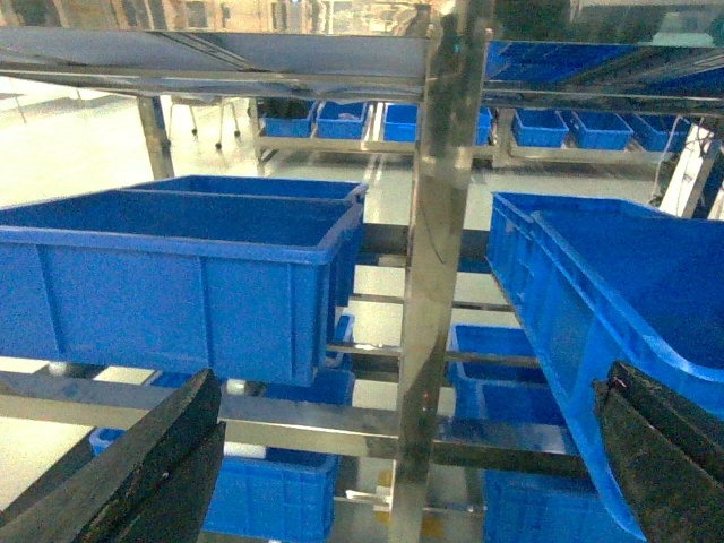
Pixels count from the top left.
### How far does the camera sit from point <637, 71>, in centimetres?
47.3cm

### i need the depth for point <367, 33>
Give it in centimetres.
29.8cm

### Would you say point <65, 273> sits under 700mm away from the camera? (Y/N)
Y

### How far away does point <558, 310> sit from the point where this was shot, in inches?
22.1in

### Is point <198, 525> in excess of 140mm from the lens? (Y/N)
N

